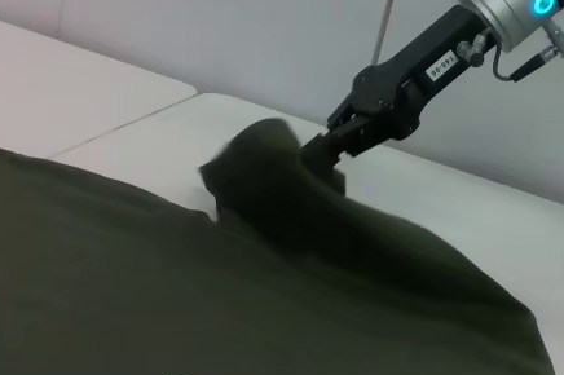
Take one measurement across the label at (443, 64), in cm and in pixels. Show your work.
Physical size ≈ 2.2 cm
Endpoints: (429, 75), (455, 55)
Size in the image = sqrt((455 - 429)^2 + (75 - 55)^2) = 33 px
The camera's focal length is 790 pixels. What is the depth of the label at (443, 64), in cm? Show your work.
Depth = focal length * physical size / size in the image = 790 * 2.2 / 33 = 52.7 cm
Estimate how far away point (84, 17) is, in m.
0.923
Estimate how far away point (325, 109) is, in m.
0.870
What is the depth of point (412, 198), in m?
0.733
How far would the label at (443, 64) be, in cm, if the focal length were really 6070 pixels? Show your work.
Depth = focal length * physical size / size in the image = 6070 * 2.2 / 33 = 404.7 cm
